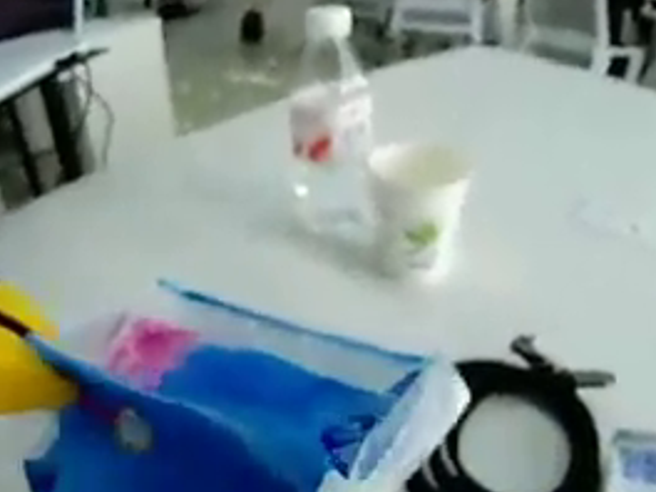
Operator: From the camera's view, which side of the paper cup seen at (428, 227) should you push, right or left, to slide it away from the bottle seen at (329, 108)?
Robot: left
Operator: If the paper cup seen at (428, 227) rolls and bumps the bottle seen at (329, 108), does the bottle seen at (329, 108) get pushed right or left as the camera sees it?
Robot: left
